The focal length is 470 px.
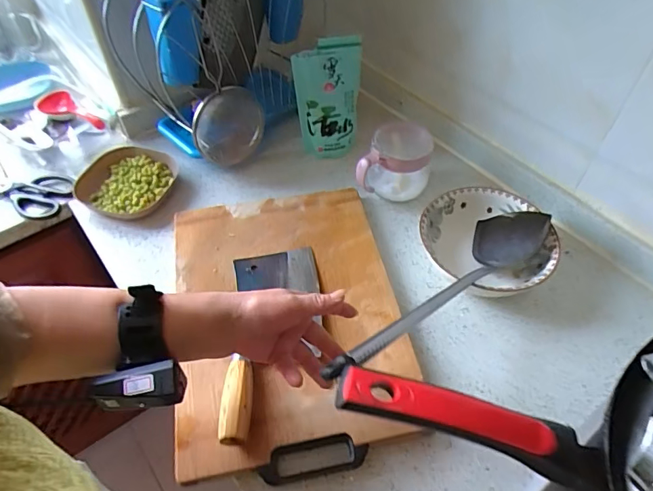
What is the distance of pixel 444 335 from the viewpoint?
59.8 centimetres

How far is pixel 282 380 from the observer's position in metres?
0.535

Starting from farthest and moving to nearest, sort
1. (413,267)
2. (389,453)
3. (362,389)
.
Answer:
1. (413,267)
2. (389,453)
3. (362,389)

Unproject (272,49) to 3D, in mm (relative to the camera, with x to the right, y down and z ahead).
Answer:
(-97, -352, 850)

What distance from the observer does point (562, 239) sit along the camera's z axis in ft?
2.273

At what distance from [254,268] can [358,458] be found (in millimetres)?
273

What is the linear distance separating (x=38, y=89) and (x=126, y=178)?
310mm

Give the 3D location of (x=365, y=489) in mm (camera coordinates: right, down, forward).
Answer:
(40, 250, 483)

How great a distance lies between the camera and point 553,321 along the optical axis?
0.602 metres

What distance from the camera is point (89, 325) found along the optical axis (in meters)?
0.395

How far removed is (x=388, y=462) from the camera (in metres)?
0.499

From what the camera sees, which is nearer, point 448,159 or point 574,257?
point 574,257

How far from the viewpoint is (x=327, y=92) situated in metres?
0.734

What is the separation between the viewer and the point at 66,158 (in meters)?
0.809

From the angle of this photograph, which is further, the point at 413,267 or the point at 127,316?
the point at 413,267

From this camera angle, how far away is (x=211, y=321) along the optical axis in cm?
42.0

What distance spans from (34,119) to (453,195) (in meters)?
0.732

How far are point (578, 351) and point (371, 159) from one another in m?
0.365

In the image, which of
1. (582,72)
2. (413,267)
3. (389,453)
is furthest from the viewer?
(582,72)

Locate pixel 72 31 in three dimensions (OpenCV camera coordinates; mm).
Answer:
(-508, -427, 943)

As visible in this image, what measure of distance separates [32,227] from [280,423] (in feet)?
1.636

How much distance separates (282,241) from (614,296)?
1.475 ft

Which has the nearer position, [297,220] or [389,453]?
[389,453]
